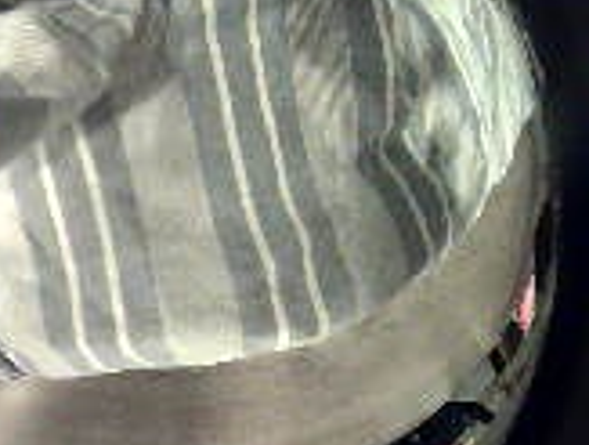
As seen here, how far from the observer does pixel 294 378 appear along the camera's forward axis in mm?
156

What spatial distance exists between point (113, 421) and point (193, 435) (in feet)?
0.174

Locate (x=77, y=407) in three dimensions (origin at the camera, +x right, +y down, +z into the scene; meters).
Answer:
(-0.101, 0.115, 0.108)

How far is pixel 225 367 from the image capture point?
0.430 ft

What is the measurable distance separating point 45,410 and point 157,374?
86mm

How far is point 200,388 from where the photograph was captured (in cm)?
13.2

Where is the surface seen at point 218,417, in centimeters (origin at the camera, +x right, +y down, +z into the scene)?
(-2.7, 11.5, 14.9)

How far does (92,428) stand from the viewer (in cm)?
11.9

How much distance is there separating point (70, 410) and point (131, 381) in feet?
0.176

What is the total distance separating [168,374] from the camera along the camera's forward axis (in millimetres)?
119

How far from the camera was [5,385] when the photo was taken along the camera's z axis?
83 mm

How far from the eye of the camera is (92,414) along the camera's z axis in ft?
0.374

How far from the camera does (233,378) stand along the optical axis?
5.40 inches
